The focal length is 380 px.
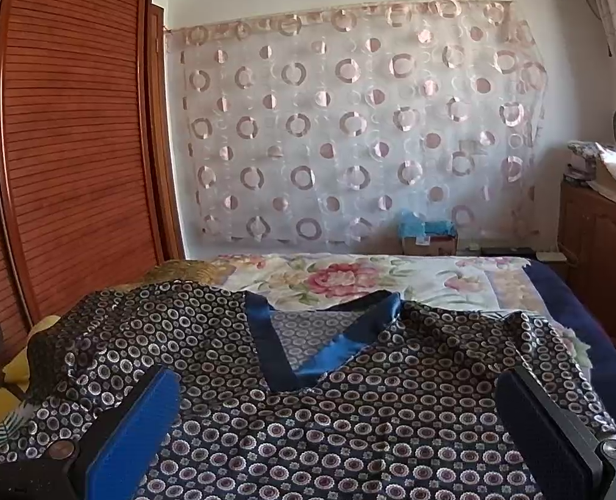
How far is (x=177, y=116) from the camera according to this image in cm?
221.7

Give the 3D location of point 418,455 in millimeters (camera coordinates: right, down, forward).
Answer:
(81, 157, 252)

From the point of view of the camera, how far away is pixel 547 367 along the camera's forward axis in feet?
1.011

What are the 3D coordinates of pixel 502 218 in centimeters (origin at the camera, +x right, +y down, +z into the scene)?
(107.1, -18.1, 191.9)

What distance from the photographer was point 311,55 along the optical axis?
6.368ft

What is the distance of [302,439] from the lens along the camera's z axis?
0.938 feet

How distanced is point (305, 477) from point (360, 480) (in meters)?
0.042

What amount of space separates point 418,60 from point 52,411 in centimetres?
210.3

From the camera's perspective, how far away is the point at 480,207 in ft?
6.361

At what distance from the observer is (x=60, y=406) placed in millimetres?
320

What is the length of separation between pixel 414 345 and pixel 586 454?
1.161ft

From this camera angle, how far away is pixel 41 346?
395mm

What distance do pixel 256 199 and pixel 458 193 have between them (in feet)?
3.817

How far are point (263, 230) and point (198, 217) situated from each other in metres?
0.453

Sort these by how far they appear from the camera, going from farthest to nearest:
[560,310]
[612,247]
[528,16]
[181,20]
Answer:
[181,20] → [528,16] → [612,247] → [560,310]

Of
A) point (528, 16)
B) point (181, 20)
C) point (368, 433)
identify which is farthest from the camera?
point (181, 20)

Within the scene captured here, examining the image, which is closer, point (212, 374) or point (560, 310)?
point (212, 374)

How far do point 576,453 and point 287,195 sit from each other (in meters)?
2.175

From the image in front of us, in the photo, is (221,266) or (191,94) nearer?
(221,266)

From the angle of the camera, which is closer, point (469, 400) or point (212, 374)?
point (469, 400)

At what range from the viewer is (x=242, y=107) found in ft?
6.923

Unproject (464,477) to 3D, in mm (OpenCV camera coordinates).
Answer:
(109, 163, 220)

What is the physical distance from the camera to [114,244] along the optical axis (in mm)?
1173
